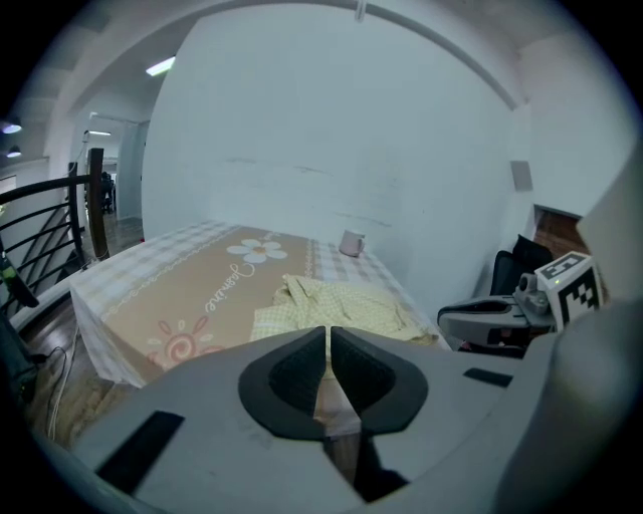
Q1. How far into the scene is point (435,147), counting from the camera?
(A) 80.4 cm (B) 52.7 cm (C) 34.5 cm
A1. B

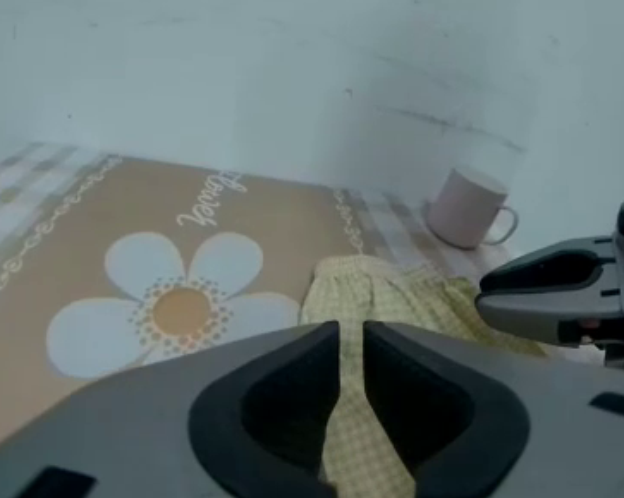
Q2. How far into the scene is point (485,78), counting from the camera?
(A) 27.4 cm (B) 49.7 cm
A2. A

